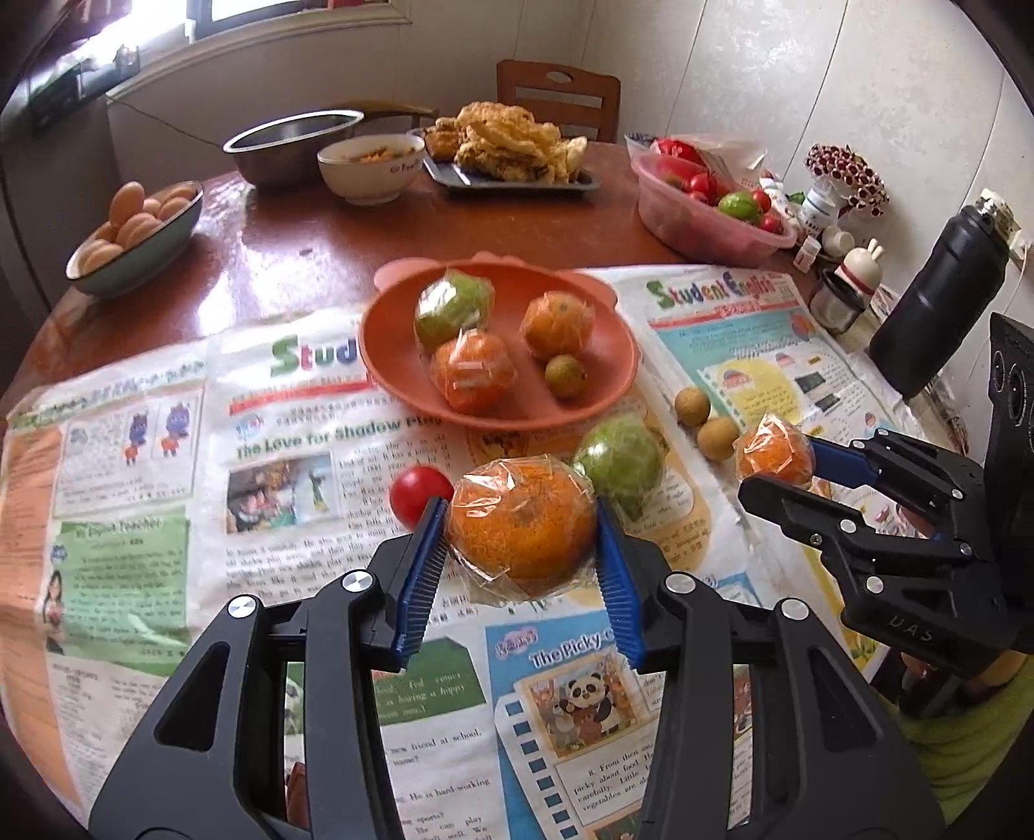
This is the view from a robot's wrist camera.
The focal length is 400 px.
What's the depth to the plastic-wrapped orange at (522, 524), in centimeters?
The camera is 9.7 centimeters from the plastic-wrapped orange at (522, 524).
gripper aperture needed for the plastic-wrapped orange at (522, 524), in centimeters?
Probably around 4.0 centimeters.
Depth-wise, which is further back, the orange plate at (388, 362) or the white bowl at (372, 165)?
The white bowl is farther.
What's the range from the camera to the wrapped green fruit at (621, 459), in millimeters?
Around 162 millimeters.
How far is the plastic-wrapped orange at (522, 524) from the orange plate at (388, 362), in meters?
They're about 0.137 meters apart.
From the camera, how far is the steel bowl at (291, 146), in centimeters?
Approximately 30.9 centimeters.
